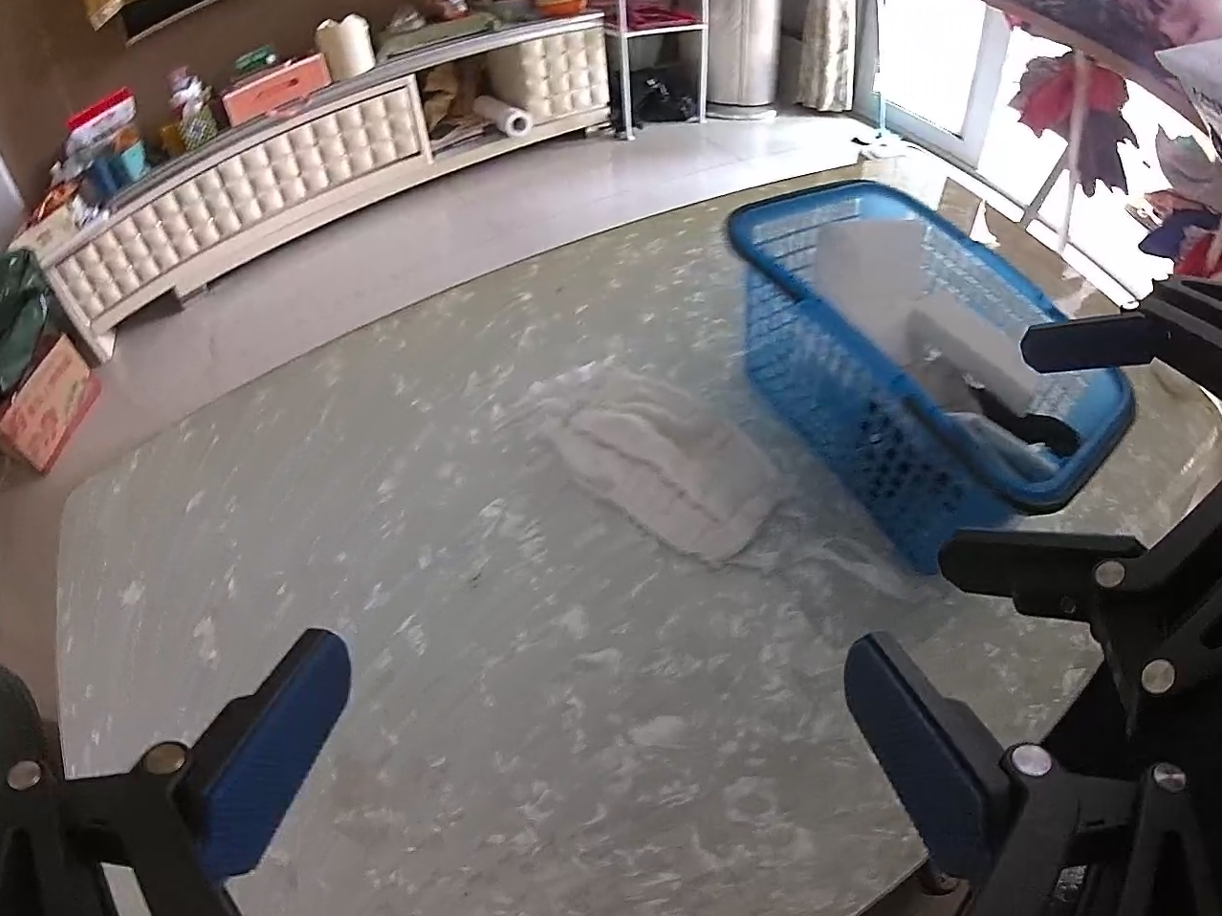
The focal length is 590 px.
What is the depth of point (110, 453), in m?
0.949
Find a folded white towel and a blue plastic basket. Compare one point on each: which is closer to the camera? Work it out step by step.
Folded white towel: at (666, 471), depth ≈ 35.1 cm
Blue plastic basket: at (861, 385), depth ≈ 28.1 cm
Compare the depths: 28.1 < 35.1
Answer: blue plastic basket
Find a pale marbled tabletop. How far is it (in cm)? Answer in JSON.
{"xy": [488, 728], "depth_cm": 28.4}
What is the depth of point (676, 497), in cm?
34.6
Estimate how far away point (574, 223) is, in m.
1.296
